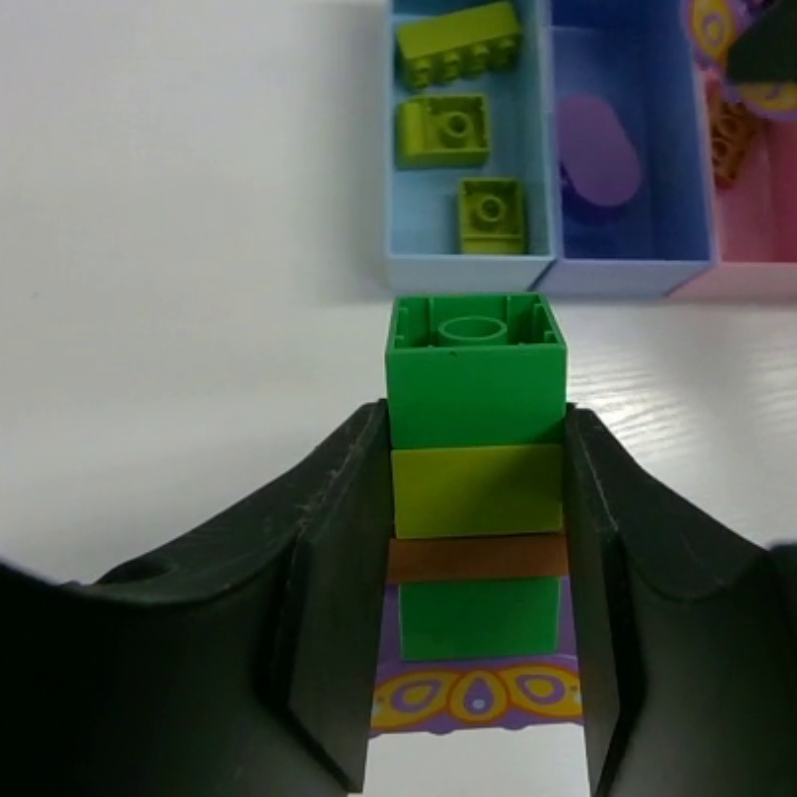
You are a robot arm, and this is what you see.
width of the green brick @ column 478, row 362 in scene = 0.030m.
